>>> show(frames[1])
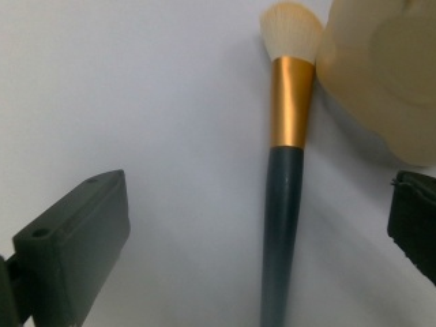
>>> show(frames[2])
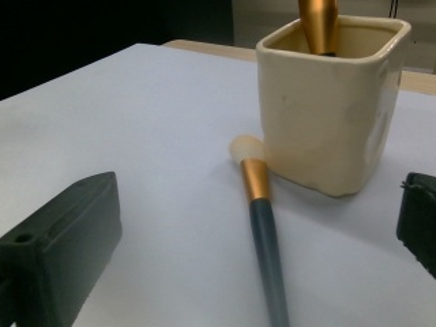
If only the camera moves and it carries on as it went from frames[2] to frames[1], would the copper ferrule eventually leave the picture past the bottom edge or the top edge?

the top edge

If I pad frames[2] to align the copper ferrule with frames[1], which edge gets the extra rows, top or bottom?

bottom

